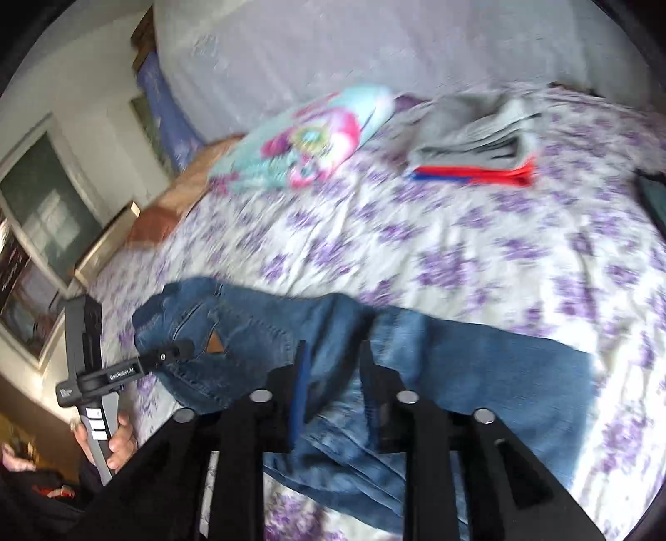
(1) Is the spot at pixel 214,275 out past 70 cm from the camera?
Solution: Nope.
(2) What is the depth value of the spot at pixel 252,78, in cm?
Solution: Approximately 67.4 cm.
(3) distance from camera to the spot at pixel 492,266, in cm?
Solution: Approximately 23.6 cm.
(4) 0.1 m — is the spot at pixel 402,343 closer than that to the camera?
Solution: Nope.
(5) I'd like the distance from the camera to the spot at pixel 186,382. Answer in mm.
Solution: Approximately 229 mm.
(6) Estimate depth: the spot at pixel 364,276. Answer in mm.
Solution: Approximately 299 mm.
